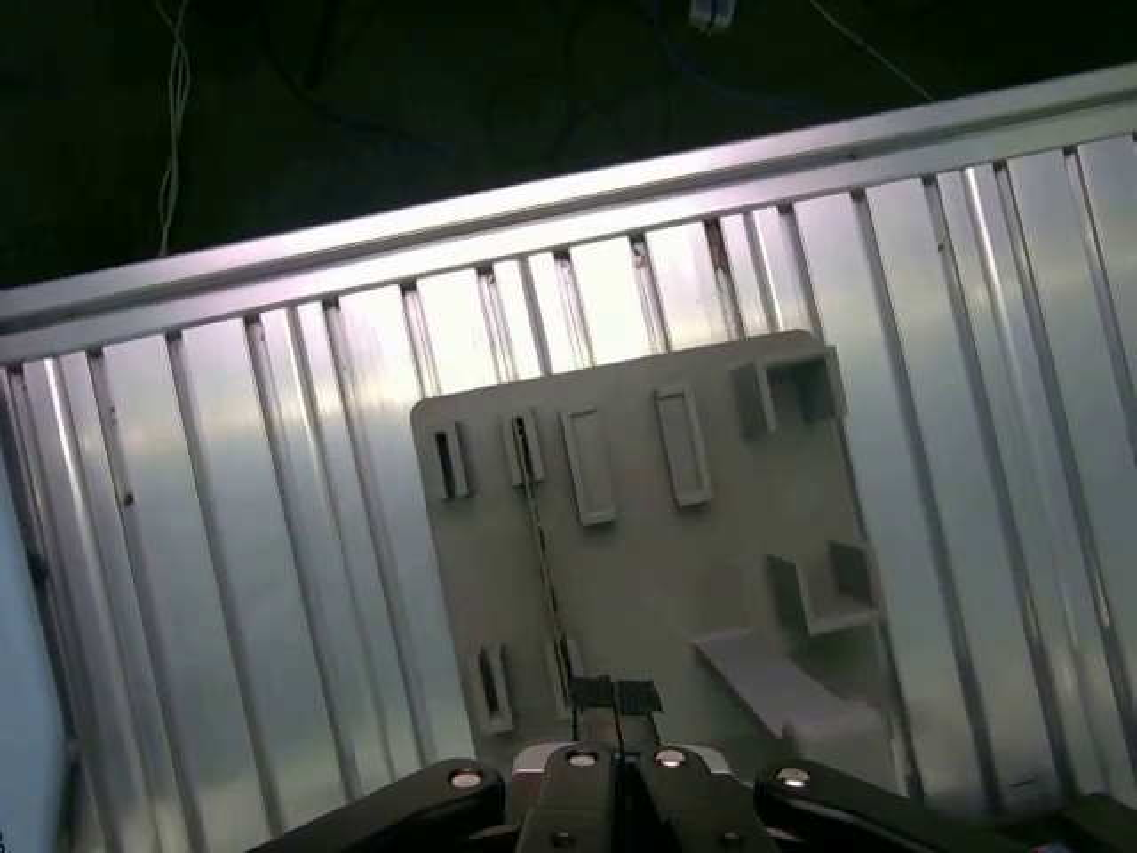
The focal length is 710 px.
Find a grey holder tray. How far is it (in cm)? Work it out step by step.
Location: (713, 569)
Edges: (453, 629), (870, 553)
Span in pixels = √((870 - 453)² + (629 - 553)²) = 424 px
True span ≈ 19.8 cm
Distance from the camera = focal length · true span / span in pixels = 710 · 19.8 / 424 = 33.2 cm
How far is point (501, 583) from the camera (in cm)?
34.3
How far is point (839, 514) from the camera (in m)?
0.351
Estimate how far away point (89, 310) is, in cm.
34.9
